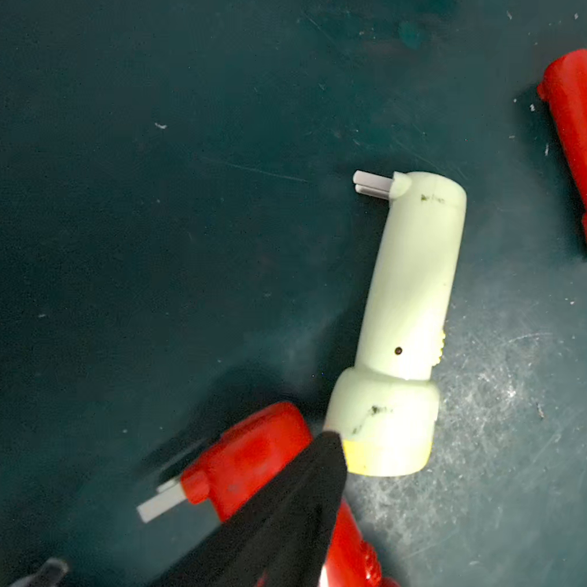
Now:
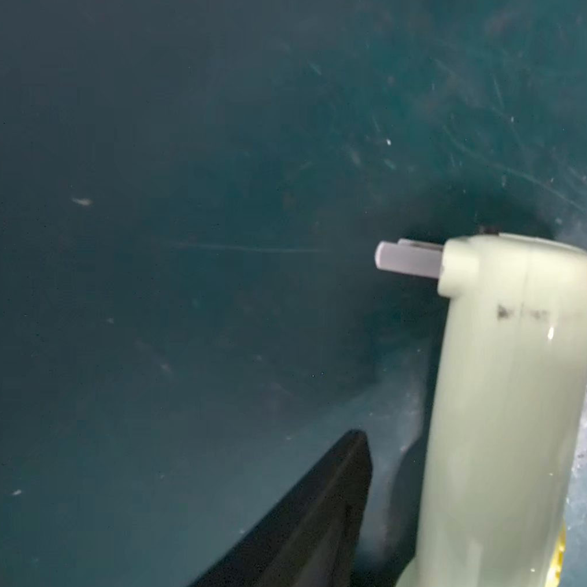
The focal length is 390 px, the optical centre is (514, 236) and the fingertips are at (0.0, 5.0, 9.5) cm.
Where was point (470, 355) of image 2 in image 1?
[405, 218]
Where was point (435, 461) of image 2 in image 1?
[380, 275]
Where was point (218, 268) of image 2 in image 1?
[242, 180]
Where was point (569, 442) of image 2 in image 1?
[452, 269]
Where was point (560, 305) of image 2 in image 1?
[450, 199]
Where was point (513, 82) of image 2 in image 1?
[425, 116]
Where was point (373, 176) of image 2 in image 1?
[346, 146]
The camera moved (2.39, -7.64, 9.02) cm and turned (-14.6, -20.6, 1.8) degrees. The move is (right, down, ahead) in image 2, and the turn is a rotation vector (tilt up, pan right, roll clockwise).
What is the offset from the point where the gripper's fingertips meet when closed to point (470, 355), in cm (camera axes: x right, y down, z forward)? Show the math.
In image 1: (405, 218)
Lens distortion: small
With the camera's turn undone = (405, 218) rotated by (14.6, 20.6, -1.8) degrees = (545, 118)
Parallax in y = 118 - 355 = -237 px
Pixels from centre = 118 - 236 = -118 px
Depth = (focal length * move down - pixels from centre * move ahead) / parallax = (390 * (-7.64) - (-118) * 9.02) / (-237) = (-2979.6 - (-1064.36)) / (-237) = -1915.24 / (-237) = 8.1 cm
Right of the camera ~ -0.9 cm
Down from the camera ~ 2.3 cm
From the fingertips = (right, down, depth) - fingertips = (-0.9, 2.3, 8.1) - (0.0, 5.0, 9.5) = (-0.9, -2.7, -1.4) cm
Between the fingers? no
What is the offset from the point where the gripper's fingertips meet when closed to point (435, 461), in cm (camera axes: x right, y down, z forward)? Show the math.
In image 1: (380, 275)
Lens distortion: small
With the camera's turn undone = (380, 275) rotated by (14.6, 20.6, -1.8) degrees = (525, 176)
Parallax in y = 176 - 461 = -285 px
Pixels from centre = 176 - 236 = -60 px
Depth = (focal length * move down - pixels from centre * move ahead) / parallax = (390 * (-7.64) - (-60) * 9.02) / (-285) = (-2979.6 - (-541.2)) / (-285) = -2438.4 / (-285) = 8.6 cm
Right of the camera ~ -1.7 cm
Down from the camera ~ 4.6 cm
From the fingertips = (right, down, depth) - fingertips = (-1.7, 4.6, 8.6) - (0.0, 5.0, 9.5) = (-1.7, -0.4, -0.9) cm
Between the fingers? yes
